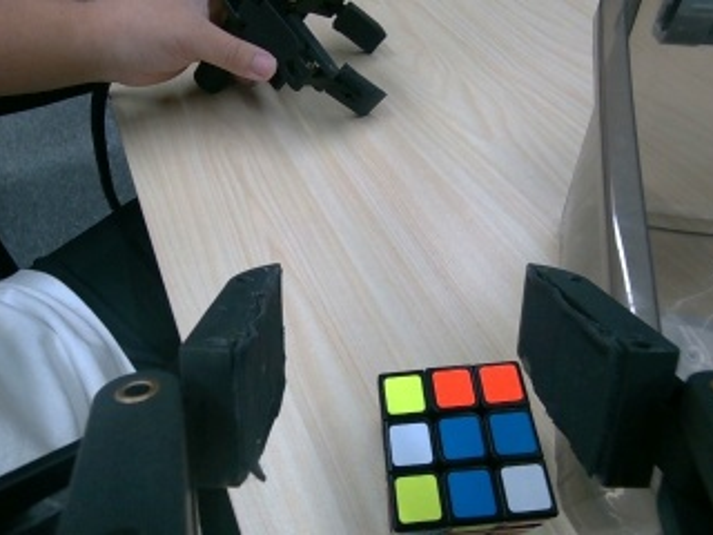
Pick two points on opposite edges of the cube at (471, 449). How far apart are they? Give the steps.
Real size: about 5.4 cm
Opposite edges: (386, 457), (537, 444)
Size in pixels = sqrt((537 - 386)^2 + (457 - 444)^2) = 152 px
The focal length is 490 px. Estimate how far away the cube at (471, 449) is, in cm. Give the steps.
Distance = focal length * real size / size in pixels = 490 * 5.4 / 152 = 17.4 cm
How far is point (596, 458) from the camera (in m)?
0.074
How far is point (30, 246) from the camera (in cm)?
115.8
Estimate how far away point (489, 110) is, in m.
0.360
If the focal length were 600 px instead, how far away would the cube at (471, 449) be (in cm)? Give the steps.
Distance = focal length * real size / size in pixels = 600 * 5.4 / 152 = 21.3 cm
